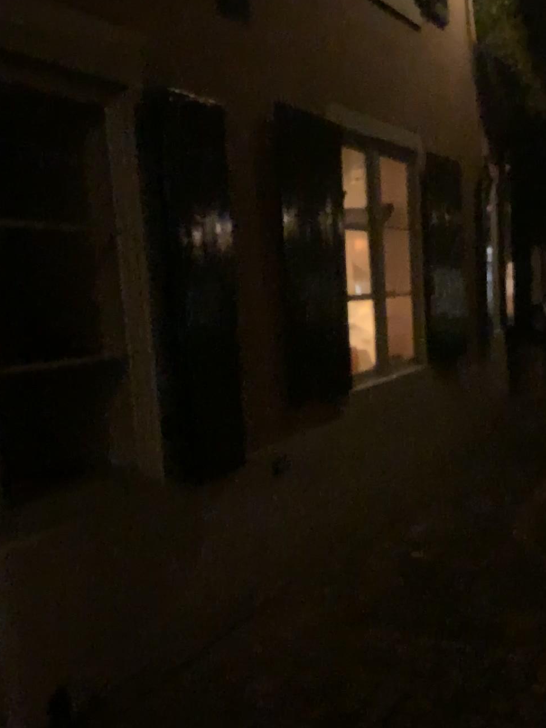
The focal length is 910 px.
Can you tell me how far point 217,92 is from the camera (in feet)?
13.2

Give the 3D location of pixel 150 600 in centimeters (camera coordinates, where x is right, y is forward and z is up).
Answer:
(-46, 339, -90)

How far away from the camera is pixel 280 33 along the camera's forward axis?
4.67 meters

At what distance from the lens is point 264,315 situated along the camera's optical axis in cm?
432

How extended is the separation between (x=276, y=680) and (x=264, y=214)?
7.04ft

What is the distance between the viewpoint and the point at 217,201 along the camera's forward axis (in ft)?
12.0

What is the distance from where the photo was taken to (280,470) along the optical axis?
4.40 m

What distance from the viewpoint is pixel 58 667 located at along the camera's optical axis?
114 inches

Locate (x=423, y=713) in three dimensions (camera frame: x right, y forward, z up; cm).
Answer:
(51, 306, -119)

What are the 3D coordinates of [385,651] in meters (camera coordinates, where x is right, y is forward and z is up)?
(0.45, 3.56, -1.14)

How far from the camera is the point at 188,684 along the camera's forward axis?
3.34 m

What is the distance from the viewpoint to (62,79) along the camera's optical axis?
315cm

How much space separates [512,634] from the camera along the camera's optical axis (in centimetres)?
367
